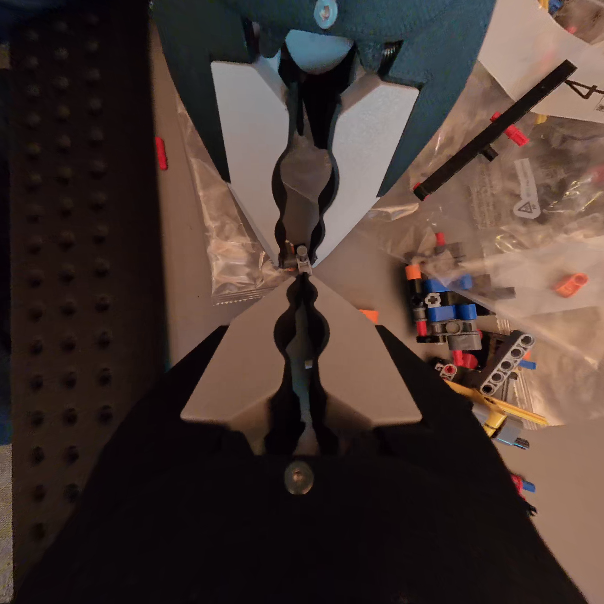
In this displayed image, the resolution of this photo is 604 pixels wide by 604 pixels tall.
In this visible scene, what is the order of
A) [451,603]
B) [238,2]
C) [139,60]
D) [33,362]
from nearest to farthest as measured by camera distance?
[451,603]
[238,2]
[33,362]
[139,60]

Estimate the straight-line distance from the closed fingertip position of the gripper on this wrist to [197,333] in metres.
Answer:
0.083

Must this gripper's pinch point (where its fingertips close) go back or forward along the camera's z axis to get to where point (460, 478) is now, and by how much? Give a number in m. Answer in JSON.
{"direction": "back", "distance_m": 0.099}

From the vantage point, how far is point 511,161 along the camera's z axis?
160 millimetres

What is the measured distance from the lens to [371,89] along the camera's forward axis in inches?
3.27

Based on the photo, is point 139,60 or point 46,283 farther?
point 139,60

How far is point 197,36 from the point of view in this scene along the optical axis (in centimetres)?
7.3

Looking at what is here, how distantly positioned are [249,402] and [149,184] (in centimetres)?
17.9

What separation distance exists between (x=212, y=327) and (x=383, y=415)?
13.6cm

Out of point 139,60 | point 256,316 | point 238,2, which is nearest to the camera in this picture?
point 238,2

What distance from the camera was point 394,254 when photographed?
0.534 feet

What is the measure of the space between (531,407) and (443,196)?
0.460 ft

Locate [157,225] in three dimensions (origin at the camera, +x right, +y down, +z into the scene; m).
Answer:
(-0.102, -0.054, 0.179)

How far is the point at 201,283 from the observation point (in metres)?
0.176

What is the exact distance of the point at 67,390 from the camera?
153mm

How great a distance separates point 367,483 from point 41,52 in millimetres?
312

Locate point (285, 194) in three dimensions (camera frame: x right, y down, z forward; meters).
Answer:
(-0.008, -0.054, 0.127)

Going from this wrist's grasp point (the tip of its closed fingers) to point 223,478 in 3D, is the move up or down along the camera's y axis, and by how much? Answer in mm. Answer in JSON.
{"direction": "down", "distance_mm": 49}

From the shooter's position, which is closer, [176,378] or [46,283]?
[176,378]

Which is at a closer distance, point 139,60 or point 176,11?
point 176,11

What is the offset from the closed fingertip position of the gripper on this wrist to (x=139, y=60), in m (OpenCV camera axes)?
(-0.117, -0.158, 0.029)

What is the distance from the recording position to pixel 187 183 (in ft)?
0.600

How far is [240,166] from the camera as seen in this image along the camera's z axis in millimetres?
104

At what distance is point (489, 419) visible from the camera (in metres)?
0.126

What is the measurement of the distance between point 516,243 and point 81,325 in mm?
275

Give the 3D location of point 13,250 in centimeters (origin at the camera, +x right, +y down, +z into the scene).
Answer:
(-18.9, -3.3, 16.6)

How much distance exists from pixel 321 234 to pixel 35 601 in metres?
0.135
